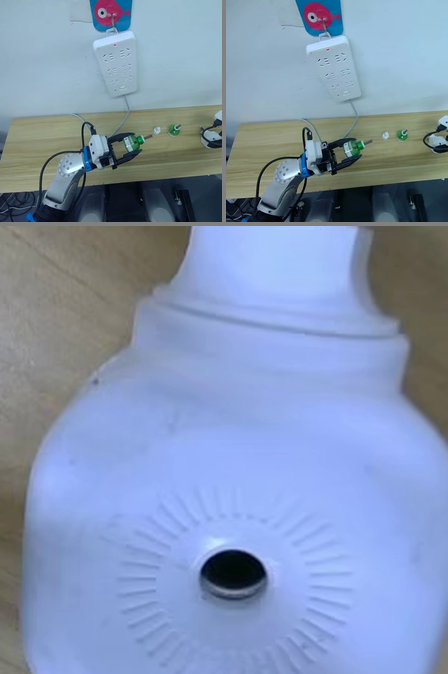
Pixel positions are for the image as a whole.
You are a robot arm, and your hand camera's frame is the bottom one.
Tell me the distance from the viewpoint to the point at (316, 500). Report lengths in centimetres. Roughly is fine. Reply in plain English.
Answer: The point at (316, 500) sits 8cm from the camera.
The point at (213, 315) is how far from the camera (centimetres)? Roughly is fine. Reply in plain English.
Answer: From where the picture was taken, the point at (213, 315) is about 8cm away.
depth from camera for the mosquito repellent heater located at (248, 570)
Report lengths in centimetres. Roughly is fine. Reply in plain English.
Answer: From where the picture was taken, the mosquito repellent heater located at (248, 570) is about 8cm away.
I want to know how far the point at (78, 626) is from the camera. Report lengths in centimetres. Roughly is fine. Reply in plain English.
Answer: The image puts the point at (78, 626) at a depth of 8cm.
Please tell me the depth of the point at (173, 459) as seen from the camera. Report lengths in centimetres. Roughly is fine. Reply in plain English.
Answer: From where the picture was taken, the point at (173, 459) is about 8cm away.
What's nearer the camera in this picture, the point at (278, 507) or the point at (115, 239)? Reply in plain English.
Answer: Between the point at (278, 507) and the point at (115, 239), the one that comes first in depth is the point at (278, 507).
